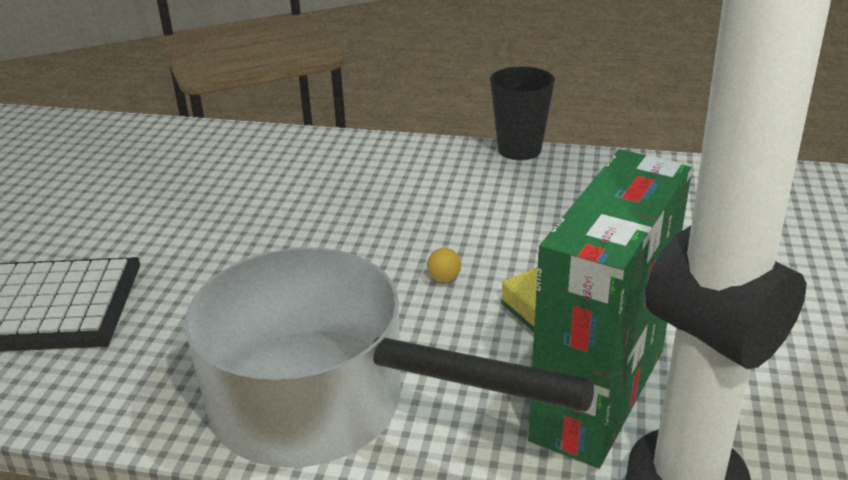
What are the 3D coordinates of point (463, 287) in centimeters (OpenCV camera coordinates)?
(3.9, 4.7, 88.5)

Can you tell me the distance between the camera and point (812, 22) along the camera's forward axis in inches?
16.89

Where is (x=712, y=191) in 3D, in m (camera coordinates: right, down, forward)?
(0.161, -0.027, 0.496)

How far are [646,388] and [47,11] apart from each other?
3.50 meters

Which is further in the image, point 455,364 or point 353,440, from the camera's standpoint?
point 353,440

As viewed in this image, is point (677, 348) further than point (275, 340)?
No

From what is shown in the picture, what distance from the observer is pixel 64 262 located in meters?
0.91

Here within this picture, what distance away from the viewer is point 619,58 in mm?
3495

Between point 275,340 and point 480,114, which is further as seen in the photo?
point 480,114

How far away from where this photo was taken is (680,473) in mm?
615

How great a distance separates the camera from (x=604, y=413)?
65.3cm

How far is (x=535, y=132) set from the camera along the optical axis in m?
1.08

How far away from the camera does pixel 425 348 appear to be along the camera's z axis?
654 mm

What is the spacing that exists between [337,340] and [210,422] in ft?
0.47

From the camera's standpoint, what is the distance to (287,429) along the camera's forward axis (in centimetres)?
67.1

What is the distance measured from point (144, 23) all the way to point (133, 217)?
304.4cm

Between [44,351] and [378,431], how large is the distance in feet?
1.09
